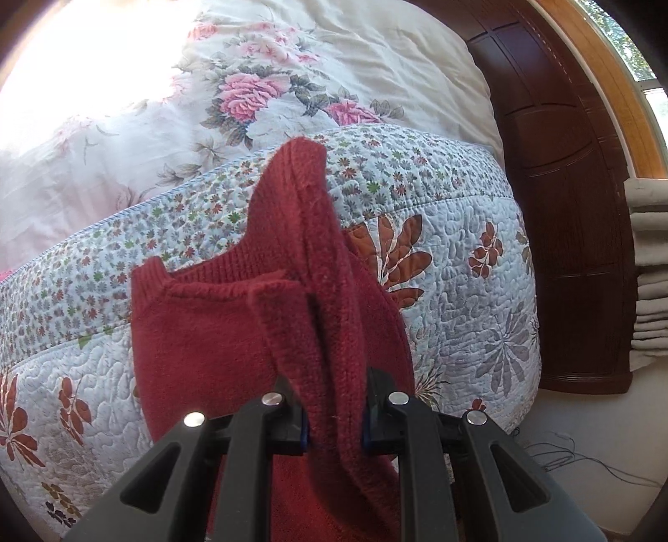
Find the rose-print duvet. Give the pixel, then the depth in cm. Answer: (x=259, y=84), 38 centimeters
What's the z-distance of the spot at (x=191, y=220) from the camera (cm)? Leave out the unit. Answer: 27
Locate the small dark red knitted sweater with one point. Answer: (x=201, y=342)
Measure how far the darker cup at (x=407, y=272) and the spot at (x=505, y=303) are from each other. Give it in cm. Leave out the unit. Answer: Not visible.
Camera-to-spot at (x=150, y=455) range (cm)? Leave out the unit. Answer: 4
